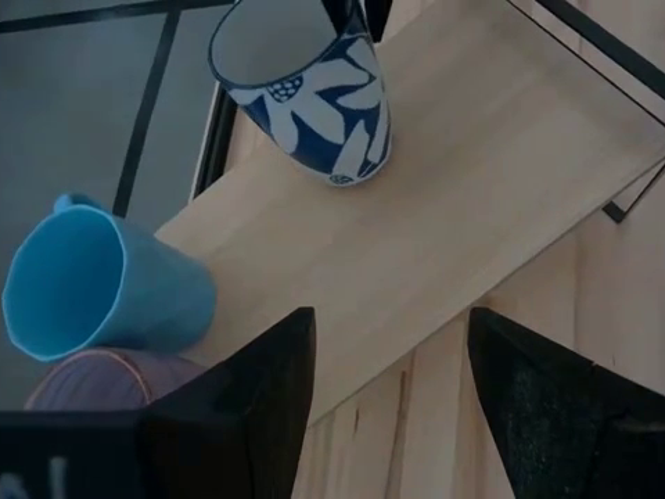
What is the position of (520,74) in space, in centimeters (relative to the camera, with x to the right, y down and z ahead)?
(12.8, -12.0, 29.8)

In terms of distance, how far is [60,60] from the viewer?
216.6 cm

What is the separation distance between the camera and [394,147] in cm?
31.6

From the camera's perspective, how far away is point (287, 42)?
0.894ft

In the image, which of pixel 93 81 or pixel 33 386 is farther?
pixel 93 81

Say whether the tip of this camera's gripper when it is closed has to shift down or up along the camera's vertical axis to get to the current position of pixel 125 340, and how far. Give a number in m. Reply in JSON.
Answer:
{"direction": "down", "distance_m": 0.030}

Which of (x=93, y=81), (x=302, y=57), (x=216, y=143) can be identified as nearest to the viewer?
(x=302, y=57)

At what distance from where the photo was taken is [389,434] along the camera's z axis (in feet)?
1.321

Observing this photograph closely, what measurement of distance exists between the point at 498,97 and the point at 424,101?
5.0 centimetres

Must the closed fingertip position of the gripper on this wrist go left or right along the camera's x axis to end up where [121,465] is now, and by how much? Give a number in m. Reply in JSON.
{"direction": "left", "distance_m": 0.033}

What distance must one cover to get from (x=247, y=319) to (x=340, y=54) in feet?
0.607

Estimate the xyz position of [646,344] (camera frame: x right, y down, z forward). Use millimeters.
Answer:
(261, 79, 354)

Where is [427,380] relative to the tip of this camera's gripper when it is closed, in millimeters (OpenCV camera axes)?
(71, 100, 296)

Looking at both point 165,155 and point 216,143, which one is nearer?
point 216,143

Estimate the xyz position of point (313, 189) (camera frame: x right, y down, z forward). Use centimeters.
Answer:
(-1.3, -4.4, 32.9)

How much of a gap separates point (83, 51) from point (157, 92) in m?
0.549

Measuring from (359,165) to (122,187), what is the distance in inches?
68.14

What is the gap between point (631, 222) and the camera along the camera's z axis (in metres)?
0.383

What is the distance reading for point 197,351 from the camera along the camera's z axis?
1.071 feet

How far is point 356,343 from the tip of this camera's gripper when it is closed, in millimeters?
184

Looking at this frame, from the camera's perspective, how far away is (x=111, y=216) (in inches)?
10.13

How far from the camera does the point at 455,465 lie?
378 mm

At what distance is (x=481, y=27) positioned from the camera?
316mm

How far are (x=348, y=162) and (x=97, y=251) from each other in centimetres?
17.0

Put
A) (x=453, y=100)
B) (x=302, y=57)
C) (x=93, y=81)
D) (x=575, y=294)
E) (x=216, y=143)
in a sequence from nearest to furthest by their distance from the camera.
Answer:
(x=302, y=57)
(x=453, y=100)
(x=575, y=294)
(x=216, y=143)
(x=93, y=81)

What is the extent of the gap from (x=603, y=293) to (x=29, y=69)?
264.6cm

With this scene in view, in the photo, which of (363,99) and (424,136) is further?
(424,136)
